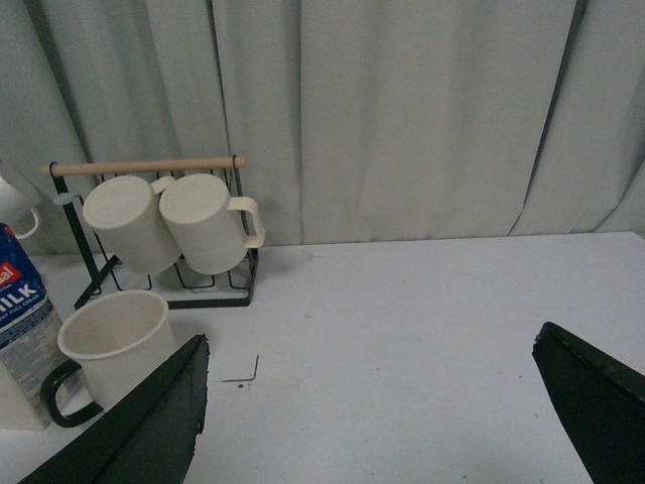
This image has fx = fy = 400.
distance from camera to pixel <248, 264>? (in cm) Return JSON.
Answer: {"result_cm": 59.1}
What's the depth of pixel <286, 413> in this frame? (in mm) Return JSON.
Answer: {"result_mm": 378}
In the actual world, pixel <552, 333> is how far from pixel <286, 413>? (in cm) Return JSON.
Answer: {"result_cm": 32.9}
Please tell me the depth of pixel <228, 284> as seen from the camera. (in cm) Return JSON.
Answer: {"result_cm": 55.4}
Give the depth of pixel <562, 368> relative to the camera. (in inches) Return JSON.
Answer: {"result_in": 3.5}
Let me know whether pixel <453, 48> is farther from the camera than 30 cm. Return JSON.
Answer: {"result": true}
